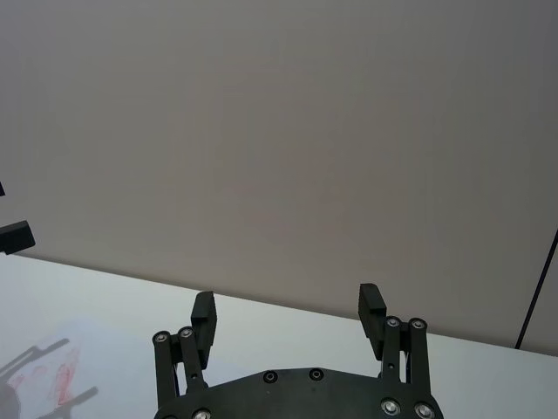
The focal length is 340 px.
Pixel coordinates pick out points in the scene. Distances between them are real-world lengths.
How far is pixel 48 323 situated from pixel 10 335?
0.118 feet

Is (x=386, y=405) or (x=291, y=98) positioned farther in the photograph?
(x=291, y=98)

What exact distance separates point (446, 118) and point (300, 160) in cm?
15.2

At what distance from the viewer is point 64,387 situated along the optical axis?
0.33 metres

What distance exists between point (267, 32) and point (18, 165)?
399 mm

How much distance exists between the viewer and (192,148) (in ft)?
1.33

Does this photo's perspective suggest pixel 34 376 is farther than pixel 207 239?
No

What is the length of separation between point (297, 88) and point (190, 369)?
11.77 inches

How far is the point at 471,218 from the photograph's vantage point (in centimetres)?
36.3

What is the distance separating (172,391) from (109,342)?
321mm

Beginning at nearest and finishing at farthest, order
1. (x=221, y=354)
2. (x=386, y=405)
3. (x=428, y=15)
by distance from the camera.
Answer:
(x=386, y=405), (x=428, y=15), (x=221, y=354)

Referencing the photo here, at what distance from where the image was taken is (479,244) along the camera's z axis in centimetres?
37.2

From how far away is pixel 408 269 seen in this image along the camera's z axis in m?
0.40

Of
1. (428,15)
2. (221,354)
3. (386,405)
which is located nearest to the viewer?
(386,405)

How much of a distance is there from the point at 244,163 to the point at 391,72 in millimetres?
182

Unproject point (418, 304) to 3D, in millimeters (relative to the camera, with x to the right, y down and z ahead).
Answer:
(170, 116, 419)

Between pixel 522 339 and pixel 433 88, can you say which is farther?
pixel 522 339

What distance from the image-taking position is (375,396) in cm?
9.2

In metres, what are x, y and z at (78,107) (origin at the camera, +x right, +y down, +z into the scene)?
(-0.251, -0.127, 0.423)

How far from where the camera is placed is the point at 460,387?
34.7cm

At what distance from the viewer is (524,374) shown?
1.194 ft

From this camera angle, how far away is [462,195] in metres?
0.36

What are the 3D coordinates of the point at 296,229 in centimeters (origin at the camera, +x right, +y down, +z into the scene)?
(1.9, 2.4, 41.6)
